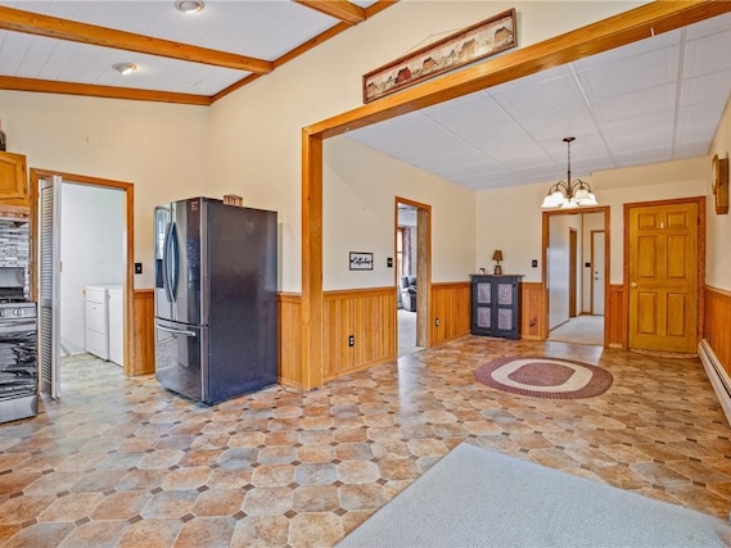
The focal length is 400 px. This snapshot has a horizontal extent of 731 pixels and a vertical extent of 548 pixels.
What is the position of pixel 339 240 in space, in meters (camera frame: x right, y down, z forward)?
(-0.28, -0.36, 4.31)

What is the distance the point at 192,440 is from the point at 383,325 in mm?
2682

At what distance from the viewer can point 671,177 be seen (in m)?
5.59

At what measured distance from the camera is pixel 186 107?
15.0ft

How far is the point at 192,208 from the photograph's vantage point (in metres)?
3.35

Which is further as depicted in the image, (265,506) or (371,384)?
(371,384)

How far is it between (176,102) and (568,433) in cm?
494

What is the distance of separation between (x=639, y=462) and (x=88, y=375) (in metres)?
4.97

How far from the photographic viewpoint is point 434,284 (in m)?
6.02

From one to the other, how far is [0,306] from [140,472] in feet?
6.11

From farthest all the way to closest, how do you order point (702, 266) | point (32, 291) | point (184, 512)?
point (702, 266) → point (32, 291) → point (184, 512)

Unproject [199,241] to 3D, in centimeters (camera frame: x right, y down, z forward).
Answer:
(-140, -27, 331)

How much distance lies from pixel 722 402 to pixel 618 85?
2682 mm

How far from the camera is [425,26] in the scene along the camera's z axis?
2.75 meters

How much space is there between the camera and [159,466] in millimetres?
2325

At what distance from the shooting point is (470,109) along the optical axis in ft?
12.3

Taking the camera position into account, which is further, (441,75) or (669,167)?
(669,167)

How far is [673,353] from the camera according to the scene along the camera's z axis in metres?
5.57

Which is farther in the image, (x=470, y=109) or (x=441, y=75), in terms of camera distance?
(x=470, y=109)

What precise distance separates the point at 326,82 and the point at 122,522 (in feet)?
11.1

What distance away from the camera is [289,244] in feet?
12.8

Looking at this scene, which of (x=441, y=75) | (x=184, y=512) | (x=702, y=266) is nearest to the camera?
(x=184, y=512)

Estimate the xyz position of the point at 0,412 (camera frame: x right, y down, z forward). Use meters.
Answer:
(-2.75, 1.04, 2.90)
